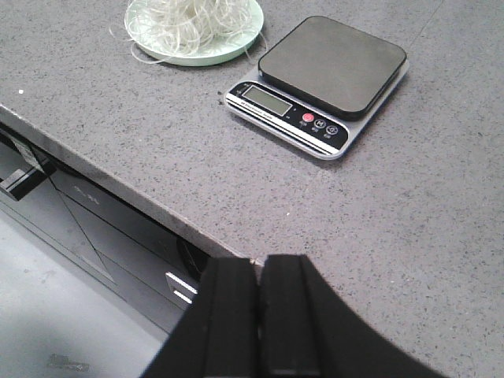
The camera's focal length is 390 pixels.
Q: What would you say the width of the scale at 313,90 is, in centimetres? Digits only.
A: 14.3
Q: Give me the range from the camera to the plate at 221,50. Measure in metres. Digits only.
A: 0.497
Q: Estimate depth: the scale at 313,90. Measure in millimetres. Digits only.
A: 419
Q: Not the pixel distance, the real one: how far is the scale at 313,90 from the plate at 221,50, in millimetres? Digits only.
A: 148
